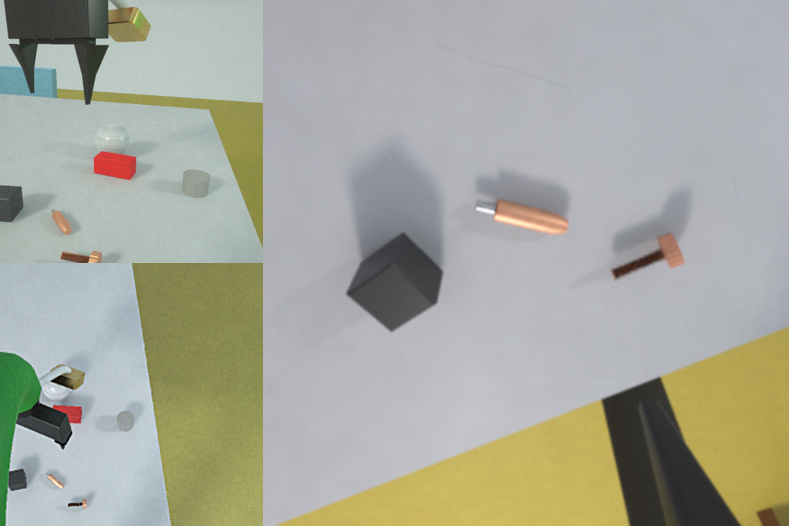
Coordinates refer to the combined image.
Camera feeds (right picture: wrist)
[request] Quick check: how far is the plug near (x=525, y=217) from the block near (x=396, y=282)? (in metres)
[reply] 0.074
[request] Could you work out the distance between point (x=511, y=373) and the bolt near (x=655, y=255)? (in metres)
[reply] 0.132
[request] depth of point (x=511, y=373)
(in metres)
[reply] 0.320
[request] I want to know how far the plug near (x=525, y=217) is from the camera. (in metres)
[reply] 0.241
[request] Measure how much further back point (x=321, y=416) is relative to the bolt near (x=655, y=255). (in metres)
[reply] 0.079
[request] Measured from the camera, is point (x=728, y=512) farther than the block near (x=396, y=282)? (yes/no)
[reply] no
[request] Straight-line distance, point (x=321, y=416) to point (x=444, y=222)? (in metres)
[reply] 0.190
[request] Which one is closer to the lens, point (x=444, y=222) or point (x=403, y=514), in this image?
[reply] point (x=444, y=222)
